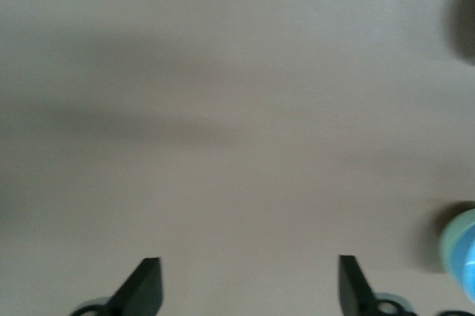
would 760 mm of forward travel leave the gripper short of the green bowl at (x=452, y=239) Nope.
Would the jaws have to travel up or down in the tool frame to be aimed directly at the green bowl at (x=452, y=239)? down
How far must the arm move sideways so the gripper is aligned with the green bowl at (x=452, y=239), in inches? right by 11
